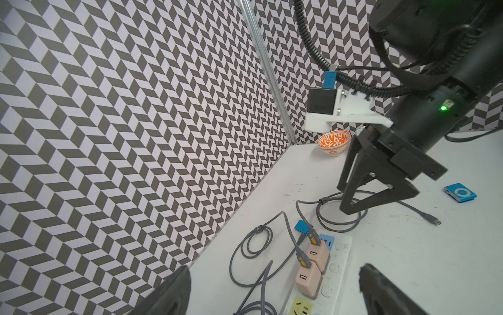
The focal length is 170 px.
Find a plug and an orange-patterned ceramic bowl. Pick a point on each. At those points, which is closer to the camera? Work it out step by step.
Plug: pixel (318, 254), depth ≈ 32.0 cm
Orange-patterned ceramic bowl: pixel (334, 141), depth ≈ 64.3 cm
Comparison: 32.0 < 64.3
Closer to the camera: plug
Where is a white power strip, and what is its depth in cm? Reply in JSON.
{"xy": [343, 241], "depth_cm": 37.2}
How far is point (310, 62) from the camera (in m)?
0.643
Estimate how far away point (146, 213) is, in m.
0.443
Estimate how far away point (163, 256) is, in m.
0.474
